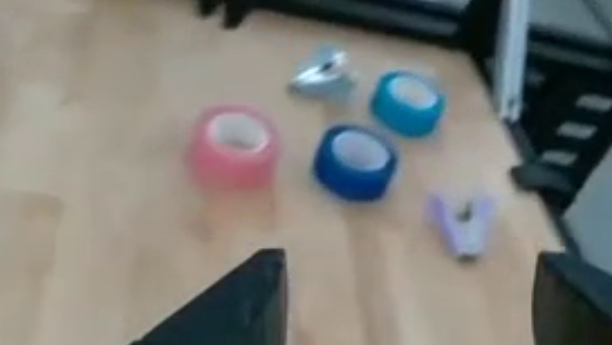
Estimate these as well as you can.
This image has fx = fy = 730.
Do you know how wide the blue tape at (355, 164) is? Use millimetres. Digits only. 59
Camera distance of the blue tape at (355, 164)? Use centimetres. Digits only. 52.8
